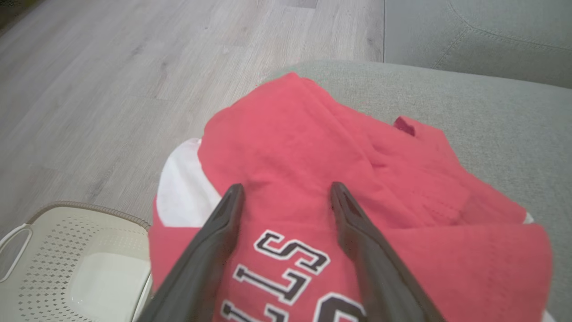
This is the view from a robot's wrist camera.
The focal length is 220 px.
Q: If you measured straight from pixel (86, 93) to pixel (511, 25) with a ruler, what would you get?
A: 116.2 cm
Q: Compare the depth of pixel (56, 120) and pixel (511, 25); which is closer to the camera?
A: pixel (511, 25)
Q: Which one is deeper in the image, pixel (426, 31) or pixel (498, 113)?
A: pixel (426, 31)
